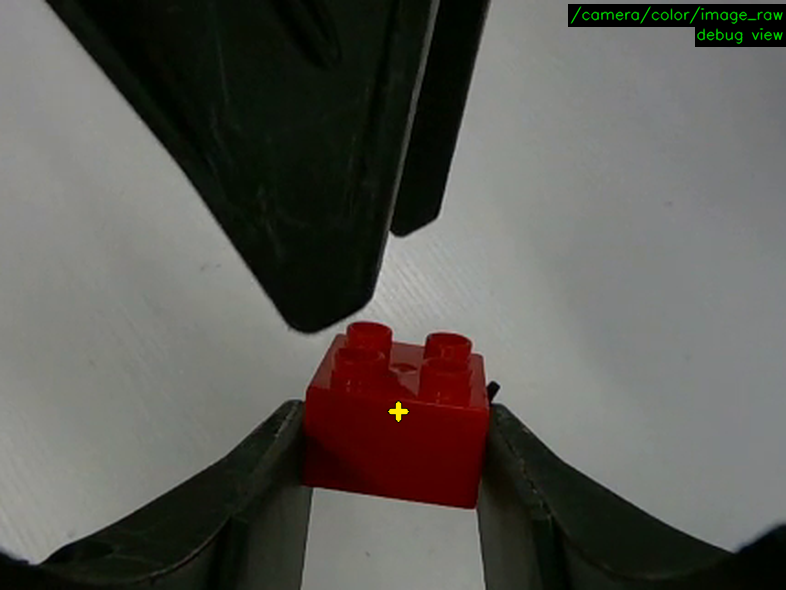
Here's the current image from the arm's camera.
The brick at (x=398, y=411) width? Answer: In reality, the brick at (x=398, y=411) is 3.1 cm wide.
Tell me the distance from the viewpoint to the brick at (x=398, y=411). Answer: The distance between the camera and the brick at (x=398, y=411) comes out to 12.2 cm.
